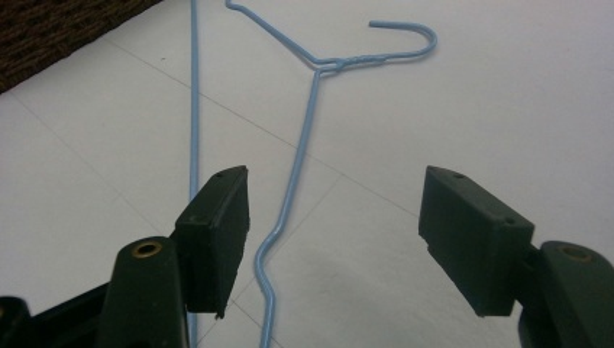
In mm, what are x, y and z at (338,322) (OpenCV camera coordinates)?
(15, 68, 143)

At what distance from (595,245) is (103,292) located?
201mm

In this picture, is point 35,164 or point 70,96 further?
point 70,96

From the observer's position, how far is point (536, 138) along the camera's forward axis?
190mm

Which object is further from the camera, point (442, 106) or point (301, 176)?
point (442, 106)

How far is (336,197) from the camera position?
0.180 meters

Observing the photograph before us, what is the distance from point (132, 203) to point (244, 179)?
12.9cm

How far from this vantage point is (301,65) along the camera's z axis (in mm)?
251

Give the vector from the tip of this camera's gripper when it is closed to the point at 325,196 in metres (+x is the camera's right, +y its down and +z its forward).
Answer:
(0.002, 0.004, 0.069)

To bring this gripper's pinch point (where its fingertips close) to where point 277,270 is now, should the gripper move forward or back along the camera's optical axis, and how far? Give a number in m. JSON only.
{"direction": "forward", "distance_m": 0.047}

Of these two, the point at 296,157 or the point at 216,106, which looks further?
the point at 216,106

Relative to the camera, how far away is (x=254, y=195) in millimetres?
186

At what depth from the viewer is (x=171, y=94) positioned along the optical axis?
9.72 inches

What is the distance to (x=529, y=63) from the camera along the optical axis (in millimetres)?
228

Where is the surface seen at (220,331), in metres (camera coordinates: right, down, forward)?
(-0.040, 0.073, 0.146)

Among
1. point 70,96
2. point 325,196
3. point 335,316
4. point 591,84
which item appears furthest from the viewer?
point 70,96

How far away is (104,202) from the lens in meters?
0.194

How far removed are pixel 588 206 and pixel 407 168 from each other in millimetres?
92

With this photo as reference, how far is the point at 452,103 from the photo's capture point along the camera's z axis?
213mm

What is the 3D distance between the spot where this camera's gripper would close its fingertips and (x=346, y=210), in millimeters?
65

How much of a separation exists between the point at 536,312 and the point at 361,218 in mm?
109

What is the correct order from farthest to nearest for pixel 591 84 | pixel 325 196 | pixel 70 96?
pixel 70 96 > pixel 591 84 > pixel 325 196

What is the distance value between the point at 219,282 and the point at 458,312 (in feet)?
0.387

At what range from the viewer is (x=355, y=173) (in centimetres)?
18.9

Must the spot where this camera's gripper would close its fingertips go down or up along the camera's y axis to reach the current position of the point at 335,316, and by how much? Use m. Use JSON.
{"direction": "down", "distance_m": 0.057}

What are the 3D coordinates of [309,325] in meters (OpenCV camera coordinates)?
(0.002, 0.069, 0.144)
